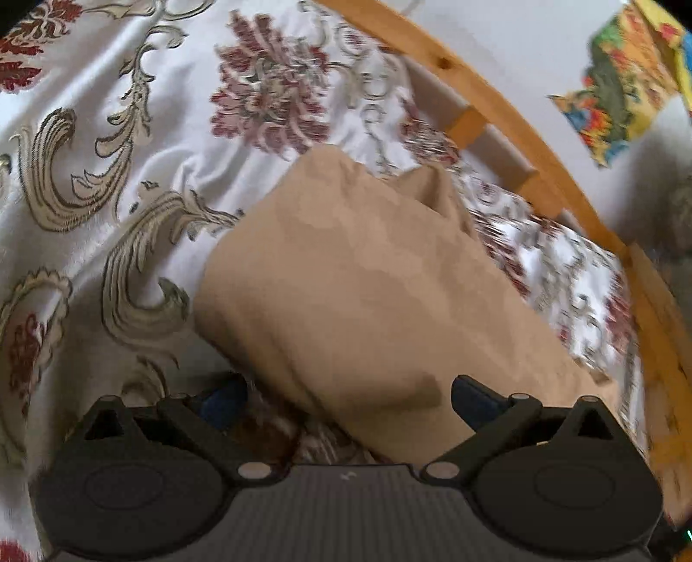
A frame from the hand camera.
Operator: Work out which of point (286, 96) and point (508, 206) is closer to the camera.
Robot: point (286, 96)
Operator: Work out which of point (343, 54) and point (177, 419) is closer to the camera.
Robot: point (177, 419)
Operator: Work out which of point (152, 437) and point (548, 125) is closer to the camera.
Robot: point (152, 437)
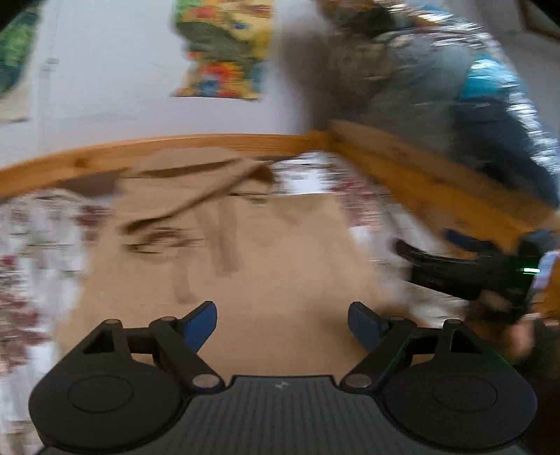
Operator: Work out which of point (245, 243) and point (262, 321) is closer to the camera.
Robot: point (262, 321)
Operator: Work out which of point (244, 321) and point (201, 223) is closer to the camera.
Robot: point (244, 321)
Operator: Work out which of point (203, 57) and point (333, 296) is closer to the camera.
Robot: point (333, 296)
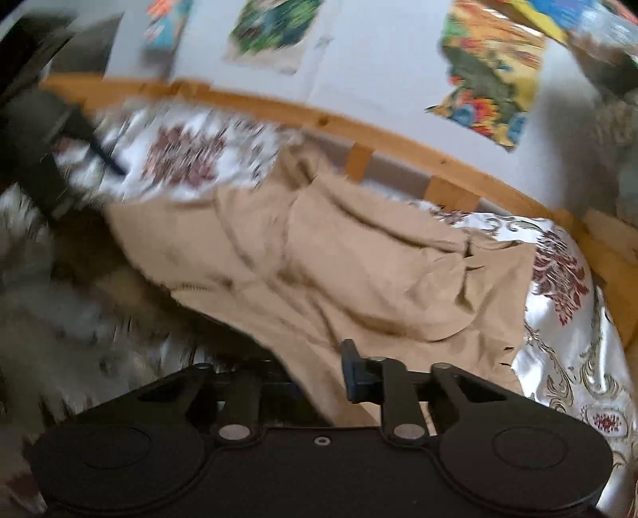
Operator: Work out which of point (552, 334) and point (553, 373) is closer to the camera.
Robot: point (553, 373)
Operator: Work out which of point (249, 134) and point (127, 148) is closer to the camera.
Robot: point (127, 148)
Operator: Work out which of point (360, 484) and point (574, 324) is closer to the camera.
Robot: point (360, 484)
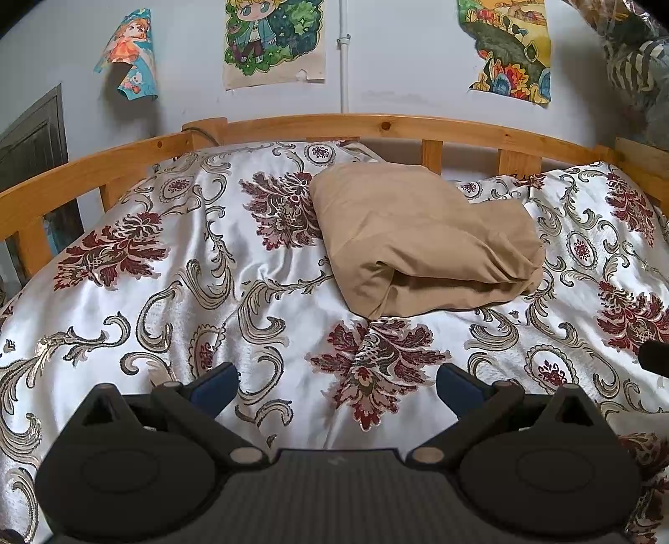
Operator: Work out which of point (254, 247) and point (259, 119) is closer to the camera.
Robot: point (254, 247)
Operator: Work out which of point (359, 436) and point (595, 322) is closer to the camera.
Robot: point (359, 436)
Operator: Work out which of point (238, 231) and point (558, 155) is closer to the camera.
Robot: point (238, 231)
